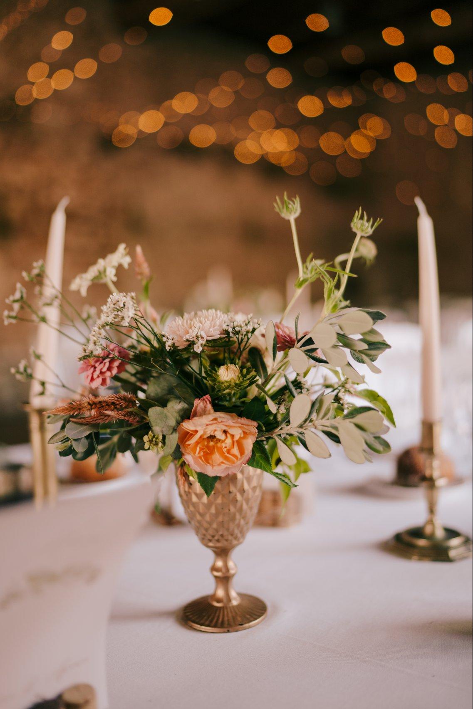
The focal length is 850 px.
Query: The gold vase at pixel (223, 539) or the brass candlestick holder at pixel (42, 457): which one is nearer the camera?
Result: gold vase
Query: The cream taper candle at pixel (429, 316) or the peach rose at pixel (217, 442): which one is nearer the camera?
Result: peach rose
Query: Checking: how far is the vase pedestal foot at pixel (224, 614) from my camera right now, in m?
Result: 0.775
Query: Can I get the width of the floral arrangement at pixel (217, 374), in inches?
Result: 12.6
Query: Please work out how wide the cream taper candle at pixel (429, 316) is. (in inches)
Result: 0.8
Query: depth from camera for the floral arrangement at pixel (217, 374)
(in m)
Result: 0.725
